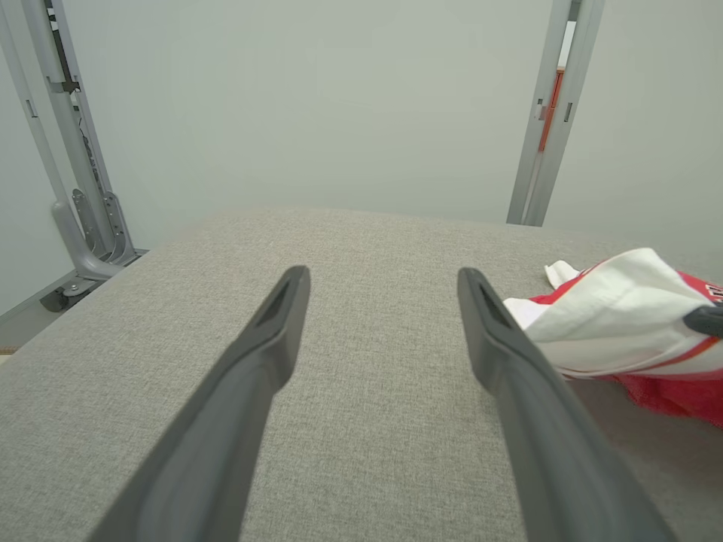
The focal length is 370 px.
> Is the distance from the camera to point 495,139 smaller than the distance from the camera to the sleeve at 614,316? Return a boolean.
False
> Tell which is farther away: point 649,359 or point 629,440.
That's point 629,440.
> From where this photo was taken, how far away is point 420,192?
It's roughly 0.802 m from the lens.
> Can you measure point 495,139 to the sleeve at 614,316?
~0.637 m
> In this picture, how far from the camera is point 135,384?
I'd say 0.258 m.
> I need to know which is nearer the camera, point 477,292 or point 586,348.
Point 477,292, I think.
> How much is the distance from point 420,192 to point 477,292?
Best guess: 0.735 m.
